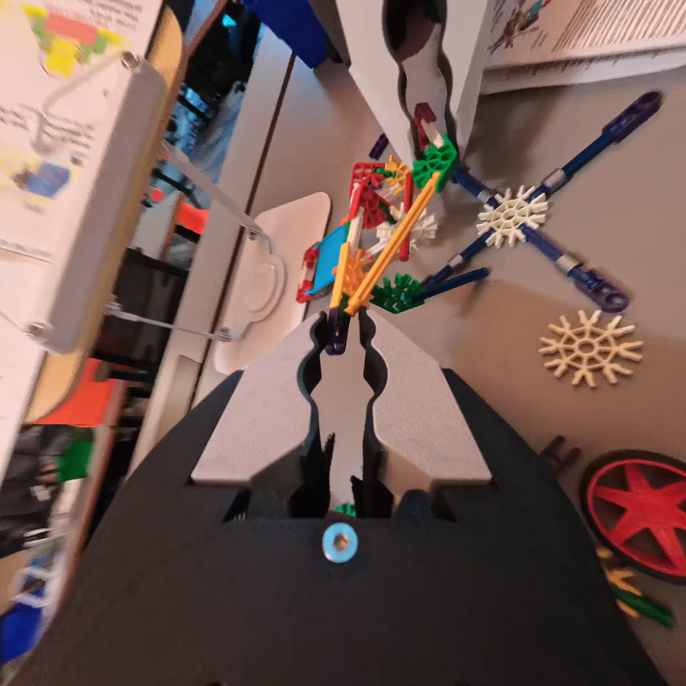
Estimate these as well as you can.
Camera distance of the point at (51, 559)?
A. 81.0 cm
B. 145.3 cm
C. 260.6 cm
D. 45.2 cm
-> B
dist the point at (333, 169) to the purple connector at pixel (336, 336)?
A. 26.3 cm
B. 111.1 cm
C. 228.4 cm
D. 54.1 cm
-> A
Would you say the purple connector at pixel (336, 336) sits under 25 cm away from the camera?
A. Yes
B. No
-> A
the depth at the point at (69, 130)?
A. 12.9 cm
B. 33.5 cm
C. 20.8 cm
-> C
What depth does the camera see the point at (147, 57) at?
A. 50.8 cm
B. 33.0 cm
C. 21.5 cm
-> C
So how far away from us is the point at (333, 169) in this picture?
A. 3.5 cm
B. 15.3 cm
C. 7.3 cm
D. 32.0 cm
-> D
